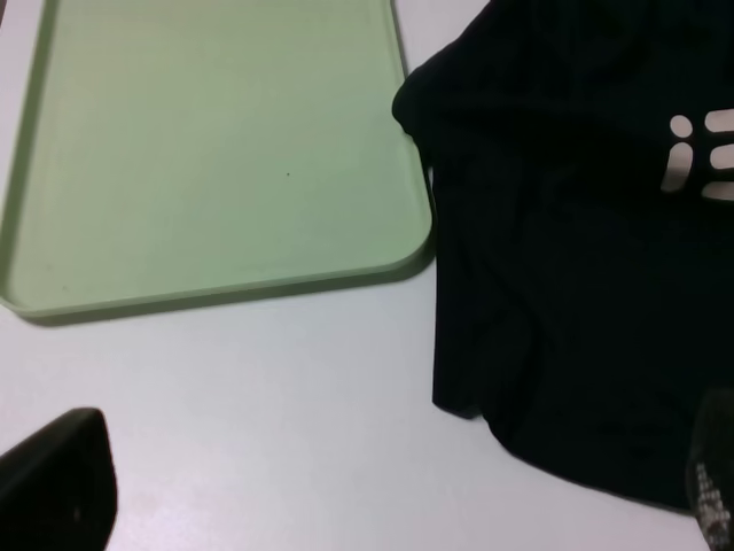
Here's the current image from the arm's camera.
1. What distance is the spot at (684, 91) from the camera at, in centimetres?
43.5 centimetres from the camera.
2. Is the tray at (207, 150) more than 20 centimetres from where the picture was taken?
yep
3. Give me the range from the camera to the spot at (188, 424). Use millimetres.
The camera is 374 millimetres from the spot at (188, 424).
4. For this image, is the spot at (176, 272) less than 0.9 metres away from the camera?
yep
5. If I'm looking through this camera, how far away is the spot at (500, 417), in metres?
The spot at (500, 417) sits about 0.356 metres away.
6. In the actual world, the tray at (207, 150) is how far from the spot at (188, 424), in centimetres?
Best guess: 18.6 centimetres.
